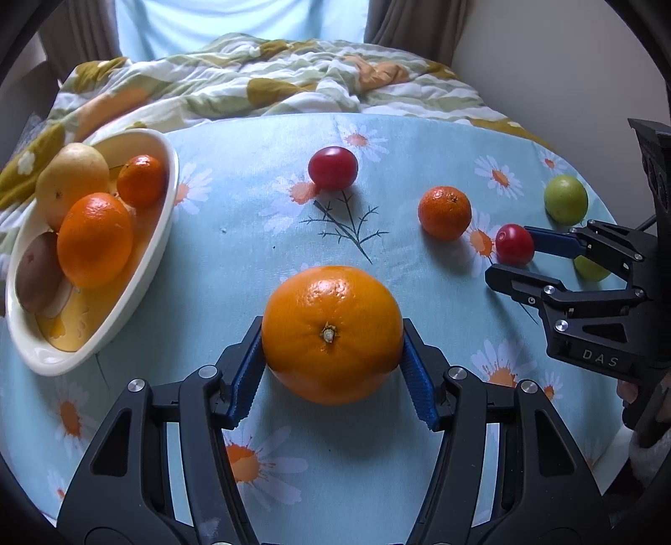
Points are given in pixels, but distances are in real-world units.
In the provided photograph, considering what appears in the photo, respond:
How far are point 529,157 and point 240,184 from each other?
1.102 feet

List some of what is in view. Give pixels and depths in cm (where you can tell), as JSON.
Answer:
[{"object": "rumpled floral blanket", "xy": [260, 79], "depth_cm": 50.3}, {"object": "mandarin", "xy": [445, 212], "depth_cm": 14.3}, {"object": "large orange", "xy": [332, 333], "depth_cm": 8.2}, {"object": "white oval bowl", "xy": [164, 201]}]

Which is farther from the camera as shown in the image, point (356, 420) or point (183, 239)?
point (183, 239)

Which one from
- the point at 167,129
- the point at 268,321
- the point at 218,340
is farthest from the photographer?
the point at 167,129

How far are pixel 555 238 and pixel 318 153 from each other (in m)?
0.18

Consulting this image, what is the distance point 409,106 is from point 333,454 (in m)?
0.74

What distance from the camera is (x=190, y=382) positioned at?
65 mm

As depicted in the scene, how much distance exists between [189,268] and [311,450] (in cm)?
12.2

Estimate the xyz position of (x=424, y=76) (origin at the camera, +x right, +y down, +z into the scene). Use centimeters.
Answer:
(31.5, -62.7, 70.2)

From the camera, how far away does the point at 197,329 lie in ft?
0.40

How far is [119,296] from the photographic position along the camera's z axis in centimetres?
11.4

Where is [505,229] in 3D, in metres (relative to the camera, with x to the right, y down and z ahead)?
(0.121, -0.019, 0.152)

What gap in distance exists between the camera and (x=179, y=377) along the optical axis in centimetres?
10.8

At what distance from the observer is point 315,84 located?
584 millimetres

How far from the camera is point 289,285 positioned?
0.10 metres

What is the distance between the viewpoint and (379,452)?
0.10 metres

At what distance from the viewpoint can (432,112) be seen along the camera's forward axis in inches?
23.13

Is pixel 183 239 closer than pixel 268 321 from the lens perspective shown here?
No
